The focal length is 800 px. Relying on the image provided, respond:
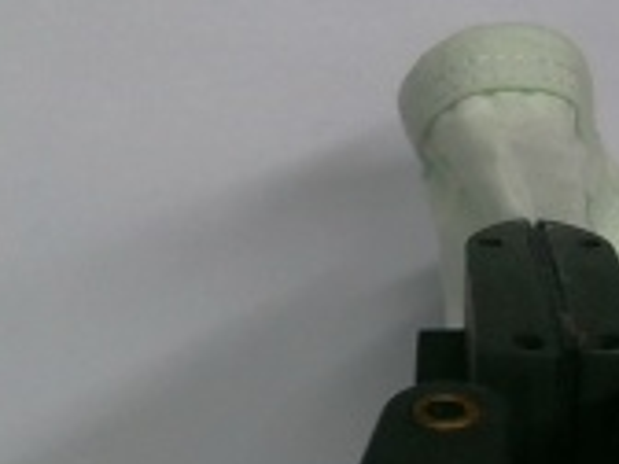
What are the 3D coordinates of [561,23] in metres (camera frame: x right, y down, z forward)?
(0.073, -0.061, 0.228)

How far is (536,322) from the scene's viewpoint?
88 millimetres

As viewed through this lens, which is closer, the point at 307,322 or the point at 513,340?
the point at 513,340

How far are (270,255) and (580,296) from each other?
0.093m

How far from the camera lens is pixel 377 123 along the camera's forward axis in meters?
0.199

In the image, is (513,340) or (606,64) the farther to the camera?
(606,64)

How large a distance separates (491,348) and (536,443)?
0.011 metres

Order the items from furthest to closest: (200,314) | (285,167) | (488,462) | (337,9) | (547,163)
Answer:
(337,9), (285,167), (200,314), (547,163), (488,462)

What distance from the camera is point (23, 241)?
0.170m

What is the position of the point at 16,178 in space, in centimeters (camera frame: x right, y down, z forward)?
(-5.7, -1.0, 17.7)

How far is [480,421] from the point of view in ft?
0.232

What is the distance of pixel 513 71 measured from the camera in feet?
0.512

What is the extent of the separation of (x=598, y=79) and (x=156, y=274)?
0.133m

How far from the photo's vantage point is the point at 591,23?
0.231 metres

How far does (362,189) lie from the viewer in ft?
0.618

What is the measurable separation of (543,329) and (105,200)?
0.375ft

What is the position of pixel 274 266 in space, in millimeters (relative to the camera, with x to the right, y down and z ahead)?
(-7, 8, 175)

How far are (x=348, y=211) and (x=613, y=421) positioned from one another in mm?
111

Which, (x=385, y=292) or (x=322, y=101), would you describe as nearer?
(x=385, y=292)

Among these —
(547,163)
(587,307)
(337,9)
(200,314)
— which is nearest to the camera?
(587,307)

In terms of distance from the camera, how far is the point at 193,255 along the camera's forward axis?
0.174 meters

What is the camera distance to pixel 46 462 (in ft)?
0.490

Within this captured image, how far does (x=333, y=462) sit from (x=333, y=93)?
91mm
